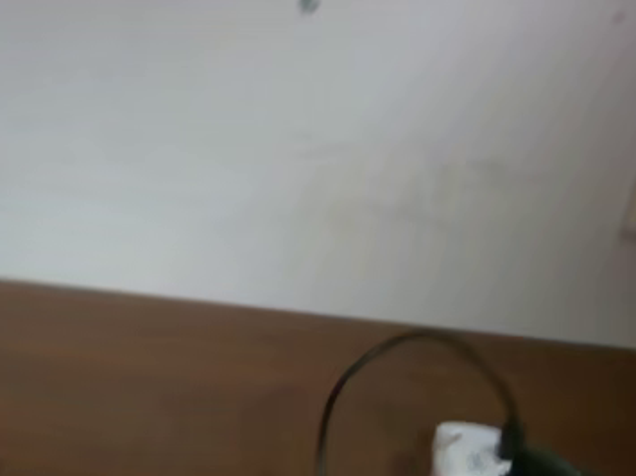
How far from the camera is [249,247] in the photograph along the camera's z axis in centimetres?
65.6

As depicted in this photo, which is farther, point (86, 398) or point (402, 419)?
point (402, 419)

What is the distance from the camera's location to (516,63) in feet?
1.927

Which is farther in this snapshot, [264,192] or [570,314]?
[570,314]

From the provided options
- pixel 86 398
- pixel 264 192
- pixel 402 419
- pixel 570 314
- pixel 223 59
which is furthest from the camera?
pixel 570 314

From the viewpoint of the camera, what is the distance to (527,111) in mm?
605

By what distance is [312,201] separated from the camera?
0.636 meters

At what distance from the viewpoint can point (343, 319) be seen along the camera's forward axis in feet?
2.239

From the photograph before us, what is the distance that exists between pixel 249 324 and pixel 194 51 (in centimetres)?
29.6

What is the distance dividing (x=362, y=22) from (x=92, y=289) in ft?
1.394

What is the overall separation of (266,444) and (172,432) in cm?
7.9

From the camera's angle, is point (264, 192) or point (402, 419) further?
point (264, 192)

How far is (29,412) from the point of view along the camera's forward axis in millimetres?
465

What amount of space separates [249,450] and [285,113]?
12.96 inches

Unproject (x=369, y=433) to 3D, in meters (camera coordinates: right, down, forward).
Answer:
(0.043, 0.169, 0.506)

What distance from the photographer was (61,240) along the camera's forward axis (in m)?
0.649

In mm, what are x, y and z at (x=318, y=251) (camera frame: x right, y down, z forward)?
(-2, 15, 658)

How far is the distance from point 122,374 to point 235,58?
1.081 ft

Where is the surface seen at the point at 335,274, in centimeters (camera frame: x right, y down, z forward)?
(1.8, 4.2, 67.0)

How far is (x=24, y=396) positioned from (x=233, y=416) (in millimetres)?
189

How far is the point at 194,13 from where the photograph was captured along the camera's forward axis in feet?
1.841

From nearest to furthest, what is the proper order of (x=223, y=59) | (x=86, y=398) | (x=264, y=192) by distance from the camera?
(x=86, y=398) < (x=223, y=59) < (x=264, y=192)

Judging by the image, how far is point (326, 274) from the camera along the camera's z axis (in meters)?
0.670
